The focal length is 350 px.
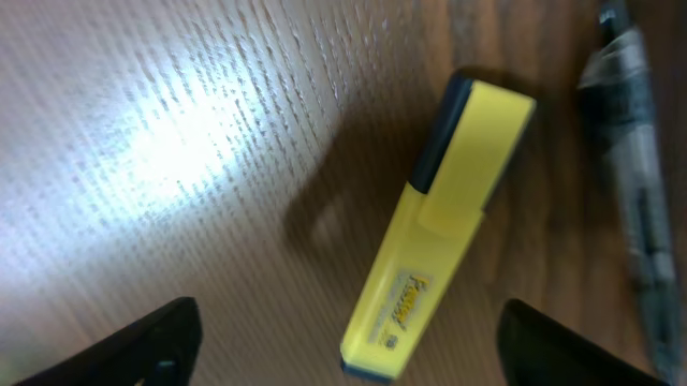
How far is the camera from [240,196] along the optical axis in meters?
0.121

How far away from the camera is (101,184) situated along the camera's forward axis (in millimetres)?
124

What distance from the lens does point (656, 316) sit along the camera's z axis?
115mm

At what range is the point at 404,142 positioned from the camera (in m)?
0.108

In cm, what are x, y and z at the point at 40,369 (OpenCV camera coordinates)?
(-15.3, 8.8, 17.3)

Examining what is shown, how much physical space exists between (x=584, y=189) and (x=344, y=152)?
0.251 ft

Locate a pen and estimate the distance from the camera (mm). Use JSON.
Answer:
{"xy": [633, 204], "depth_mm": 100}

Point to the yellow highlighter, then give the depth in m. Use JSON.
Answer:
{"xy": [432, 238], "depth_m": 0.105}

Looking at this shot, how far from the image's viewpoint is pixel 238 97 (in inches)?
4.20

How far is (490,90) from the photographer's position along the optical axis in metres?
0.086

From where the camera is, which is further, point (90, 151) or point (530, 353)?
point (90, 151)

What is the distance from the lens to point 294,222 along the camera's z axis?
124 mm

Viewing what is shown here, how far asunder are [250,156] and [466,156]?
0.067 meters

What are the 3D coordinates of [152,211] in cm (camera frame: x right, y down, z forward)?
(-7.1, 0.7, 12.7)

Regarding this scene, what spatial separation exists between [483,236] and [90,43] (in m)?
0.138

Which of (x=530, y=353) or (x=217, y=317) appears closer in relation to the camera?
(x=530, y=353)

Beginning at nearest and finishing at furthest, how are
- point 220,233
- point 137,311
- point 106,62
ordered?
point 106,62 → point 220,233 → point 137,311

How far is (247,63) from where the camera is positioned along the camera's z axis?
0.335ft
